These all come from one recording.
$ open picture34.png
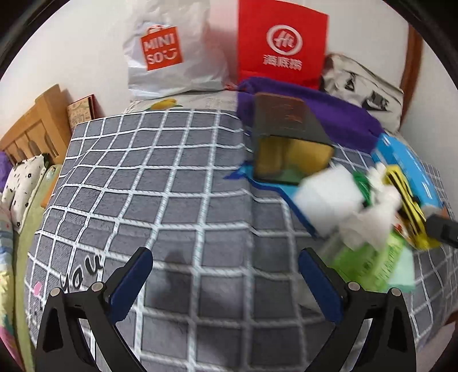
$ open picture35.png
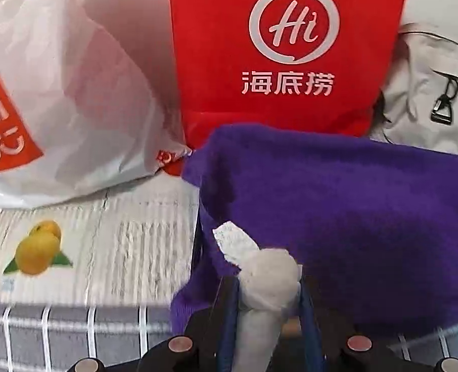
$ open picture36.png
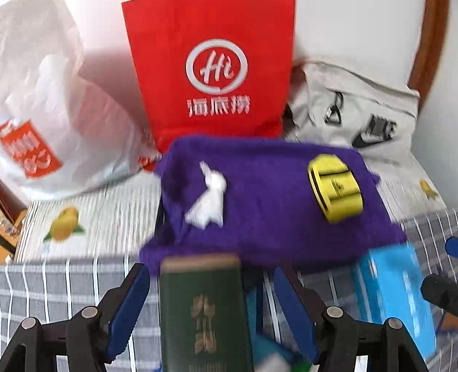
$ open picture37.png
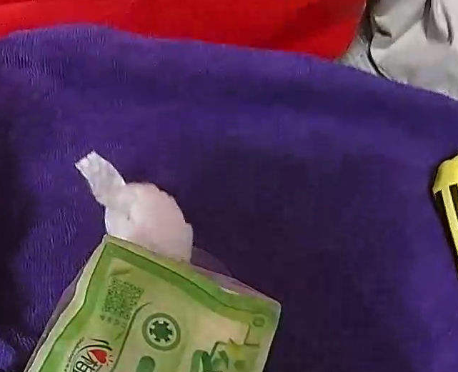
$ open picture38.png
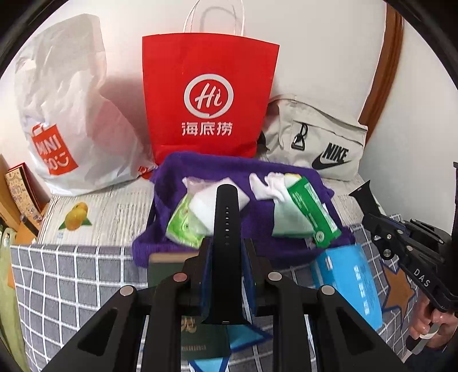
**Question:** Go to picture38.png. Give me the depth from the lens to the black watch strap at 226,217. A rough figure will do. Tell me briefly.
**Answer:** 6 in from the camera.

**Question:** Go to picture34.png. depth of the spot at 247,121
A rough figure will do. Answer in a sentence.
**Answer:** It's roughly 10 in from the lens.

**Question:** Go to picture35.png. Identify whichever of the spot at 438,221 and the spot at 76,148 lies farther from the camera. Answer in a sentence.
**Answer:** The spot at 438,221 is deeper.

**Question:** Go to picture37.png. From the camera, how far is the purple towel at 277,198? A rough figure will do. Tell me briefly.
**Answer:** Somewhere near 7 in.

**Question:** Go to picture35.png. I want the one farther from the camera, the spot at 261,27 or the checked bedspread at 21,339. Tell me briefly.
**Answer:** The spot at 261,27.

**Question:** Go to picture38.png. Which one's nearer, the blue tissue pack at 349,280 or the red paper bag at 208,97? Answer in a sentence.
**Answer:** The blue tissue pack is closest.

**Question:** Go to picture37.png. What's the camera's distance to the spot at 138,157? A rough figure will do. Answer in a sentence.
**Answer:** It's 7 in away.

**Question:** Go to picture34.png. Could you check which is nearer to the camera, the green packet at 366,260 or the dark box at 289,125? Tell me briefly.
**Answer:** Going with the green packet.

